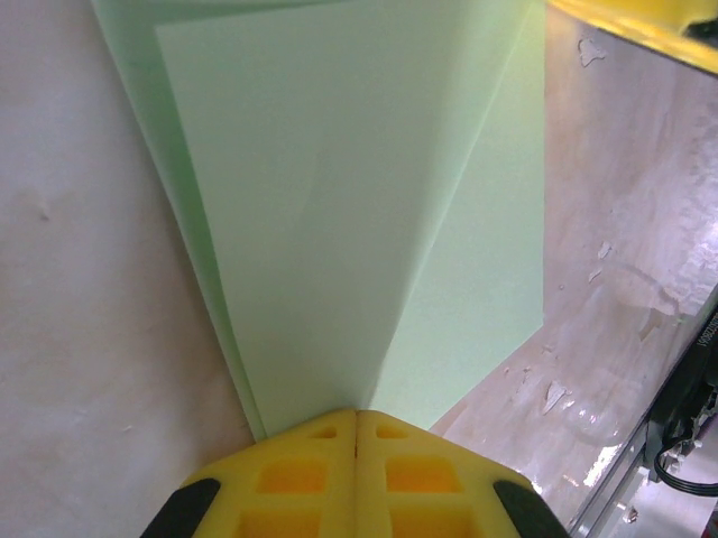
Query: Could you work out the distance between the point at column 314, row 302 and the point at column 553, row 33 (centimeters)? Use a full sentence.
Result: The direct distance between the point at column 314, row 302 and the point at column 553, row 33 works out to 9.0 centimeters.
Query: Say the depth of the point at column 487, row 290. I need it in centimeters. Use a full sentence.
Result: From where the picture was taken, the point at column 487, row 290 is about 11.7 centimeters away.
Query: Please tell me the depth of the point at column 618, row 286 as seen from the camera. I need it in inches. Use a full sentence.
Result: The point at column 618, row 286 is at a depth of 7.2 inches.
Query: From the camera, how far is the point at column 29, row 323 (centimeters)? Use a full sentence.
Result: Seen from the camera, the point at column 29, row 323 lies at a depth of 5.3 centimeters.
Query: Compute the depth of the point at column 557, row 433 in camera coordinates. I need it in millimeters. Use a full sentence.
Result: Seen from the camera, the point at column 557, row 433 lies at a depth of 177 millimeters.
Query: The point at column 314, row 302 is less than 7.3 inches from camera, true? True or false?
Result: true
